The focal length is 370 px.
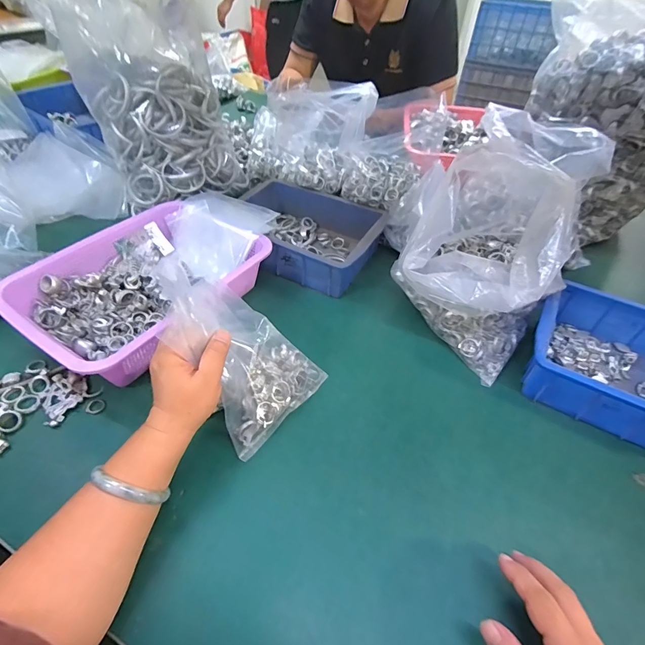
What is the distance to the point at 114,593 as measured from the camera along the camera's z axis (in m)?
0.29

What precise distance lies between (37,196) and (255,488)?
0.65m

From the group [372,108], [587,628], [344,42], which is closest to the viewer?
[587,628]

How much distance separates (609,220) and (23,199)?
1.03 metres

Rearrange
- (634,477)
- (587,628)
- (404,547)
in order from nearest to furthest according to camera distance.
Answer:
(587,628), (404,547), (634,477)

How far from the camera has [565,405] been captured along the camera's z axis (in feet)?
1.44

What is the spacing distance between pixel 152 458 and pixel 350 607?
0.688ft

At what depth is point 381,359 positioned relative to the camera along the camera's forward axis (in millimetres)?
503

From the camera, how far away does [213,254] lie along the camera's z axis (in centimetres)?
57.0

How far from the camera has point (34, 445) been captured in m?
0.40

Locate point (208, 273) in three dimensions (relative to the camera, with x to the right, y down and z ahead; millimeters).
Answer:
(-170, -73, 560)

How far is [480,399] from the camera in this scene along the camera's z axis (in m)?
0.46

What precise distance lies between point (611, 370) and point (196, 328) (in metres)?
0.52

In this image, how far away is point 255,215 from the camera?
59.2cm

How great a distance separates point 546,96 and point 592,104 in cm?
7.9

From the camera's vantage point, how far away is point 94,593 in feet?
0.92

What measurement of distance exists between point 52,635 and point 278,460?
0.691 ft

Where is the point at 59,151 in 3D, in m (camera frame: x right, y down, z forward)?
(-0.561, -0.367, 0.799)

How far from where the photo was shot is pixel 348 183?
2.118ft

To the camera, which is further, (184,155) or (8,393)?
(184,155)

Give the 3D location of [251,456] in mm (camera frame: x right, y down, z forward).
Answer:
(-76, 144, 399)

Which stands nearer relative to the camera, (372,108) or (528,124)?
(528,124)

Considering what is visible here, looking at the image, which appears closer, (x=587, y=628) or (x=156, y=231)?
(x=587, y=628)
